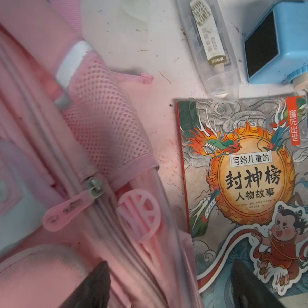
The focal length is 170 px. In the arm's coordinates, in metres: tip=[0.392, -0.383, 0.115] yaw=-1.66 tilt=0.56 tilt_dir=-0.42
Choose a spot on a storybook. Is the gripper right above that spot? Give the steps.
Storybook: at (249, 186)
Going straight down, the gripper lands at: (148, 222)
Gap right in the picture ≈ 0.126 m
Gap up in the picture ≈ 0.035 m
Picture right, in the arm's axes = (cos(yaw), sin(yaw)) = (cos(-1.66), sin(-1.66)) = (-0.089, -0.996)
Picture up, in the arm's axes = (-sin(yaw), cos(yaw)) = (0.996, -0.089)
Move = gap right × picture right + gap up × picture up = 0.126 × (-0.089, -0.996) + 0.035 × (0.996, -0.089) = (0.024, -0.129) m
Target = tip + move = (0.392, -0.383) + (0.024, -0.129) = (0.416, -0.512) m
Length of the move = √(0.024² + (-0.129)²) = 0.131 m
Lined up (within 0.02 m)? 0.131 ≥ 0.02, so no
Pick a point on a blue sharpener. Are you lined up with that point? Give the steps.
Blue sharpener: at (292, 43)
Going straight down, the gripper lands at: (148, 222)
Gap right in the picture ≈ 0.133 m
Gap up in the picture ≈ 0.167 m
Picture right, in the arm's axes = (cos(yaw), sin(yaw)) = (cos(-1.66), sin(-1.66)) = (-0.089, -0.996)
Picture up, in the arm's axes = (-sin(yaw), cos(yaw)) = (0.996, -0.089)
Move = gap right × picture right + gap up × picture up = 0.133 × (-0.089, -0.996) + 0.167 × (0.996, -0.089) = (0.154, -0.147) m
Target = tip + move = (0.392, -0.383) + (0.154, -0.147) = (0.546, -0.530) m
Length of the move = √(0.154² + (-0.147)²) = 0.213 m
Lined up (within 0.02 m)? 0.213 ≥ 0.02, so no
